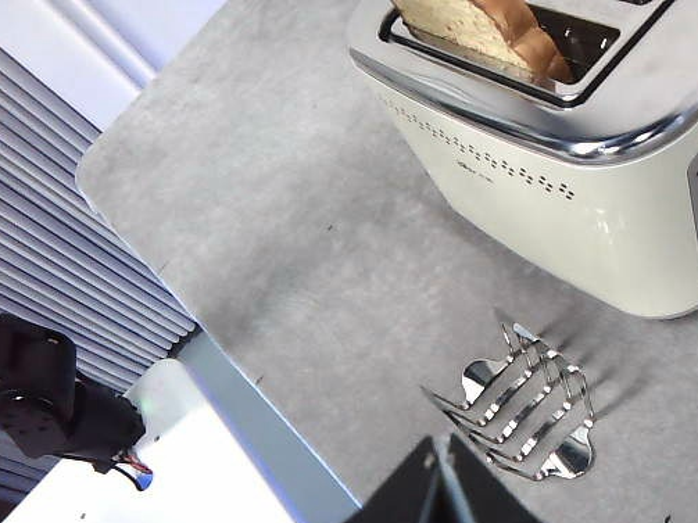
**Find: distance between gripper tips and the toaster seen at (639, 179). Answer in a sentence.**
The distance separating the toaster seen at (639, 179) from the fingertips is 20.7 centimeters.

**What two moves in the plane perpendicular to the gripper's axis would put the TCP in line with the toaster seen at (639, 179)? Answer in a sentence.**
To line the gripper up with the toaster seen at (639, 179) in its own frame, it should move 8.9 centimeters right and 3.3 centimeters up.

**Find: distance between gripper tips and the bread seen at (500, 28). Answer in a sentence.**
The distance separating the bread seen at (500, 28) from the fingertips is 25.9 centimeters.

